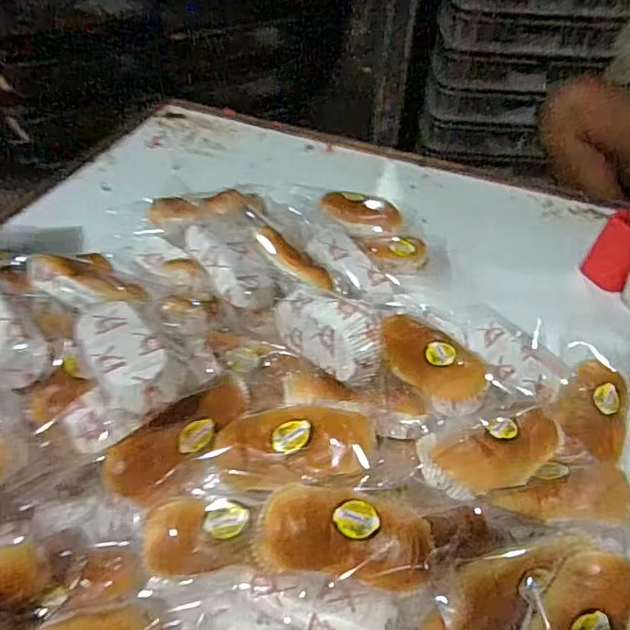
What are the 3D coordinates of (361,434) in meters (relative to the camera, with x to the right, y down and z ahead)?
(0.040, 0.103, 0.466)

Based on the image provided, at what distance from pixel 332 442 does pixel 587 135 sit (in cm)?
83.2

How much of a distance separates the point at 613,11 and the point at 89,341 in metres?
1.242

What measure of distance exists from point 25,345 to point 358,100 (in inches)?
47.28

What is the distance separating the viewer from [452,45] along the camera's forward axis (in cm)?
129.1

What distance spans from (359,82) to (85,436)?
125.7cm

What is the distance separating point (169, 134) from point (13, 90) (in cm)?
48.2

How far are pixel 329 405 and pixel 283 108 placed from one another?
119.3 centimetres

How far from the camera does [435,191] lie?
963mm

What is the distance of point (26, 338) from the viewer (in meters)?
0.501

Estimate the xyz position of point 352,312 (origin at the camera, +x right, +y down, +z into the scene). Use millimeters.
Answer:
(34, -2, 496)

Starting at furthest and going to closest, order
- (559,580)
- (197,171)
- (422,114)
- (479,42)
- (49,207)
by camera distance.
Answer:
(422,114), (479,42), (197,171), (49,207), (559,580)

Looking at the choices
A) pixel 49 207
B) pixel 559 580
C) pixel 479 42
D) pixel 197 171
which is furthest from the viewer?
pixel 479 42

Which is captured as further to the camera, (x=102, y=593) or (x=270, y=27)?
(x=270, y=27)

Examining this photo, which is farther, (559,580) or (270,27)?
(270,27)

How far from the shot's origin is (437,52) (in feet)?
4.337

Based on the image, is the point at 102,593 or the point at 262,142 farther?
the point at 262,142

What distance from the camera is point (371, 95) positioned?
142.7 cm

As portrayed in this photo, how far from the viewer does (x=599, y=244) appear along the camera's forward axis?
2.621 ft

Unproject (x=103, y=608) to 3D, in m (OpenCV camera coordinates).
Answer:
(-0.169, 0.235, 0.431)

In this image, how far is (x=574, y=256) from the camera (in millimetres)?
846

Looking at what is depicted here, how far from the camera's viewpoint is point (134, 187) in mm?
940

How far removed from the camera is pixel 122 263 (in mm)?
750
